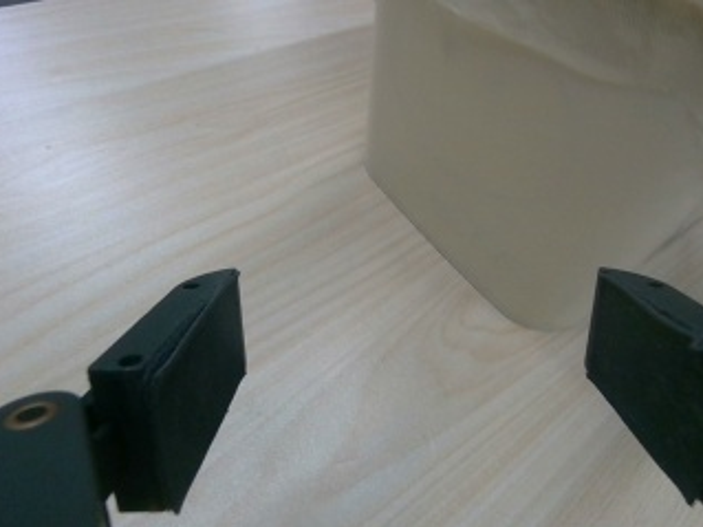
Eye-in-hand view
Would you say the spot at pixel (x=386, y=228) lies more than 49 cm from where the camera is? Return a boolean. False
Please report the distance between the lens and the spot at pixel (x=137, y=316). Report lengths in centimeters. Approx. 19.0 cm
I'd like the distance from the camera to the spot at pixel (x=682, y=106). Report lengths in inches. Approx. 4.3 in
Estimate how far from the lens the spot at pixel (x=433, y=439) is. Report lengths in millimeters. Approx. 169 mm
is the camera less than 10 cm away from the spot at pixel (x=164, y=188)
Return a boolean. False
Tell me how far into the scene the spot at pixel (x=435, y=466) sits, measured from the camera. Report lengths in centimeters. Approx. 16.3 cm
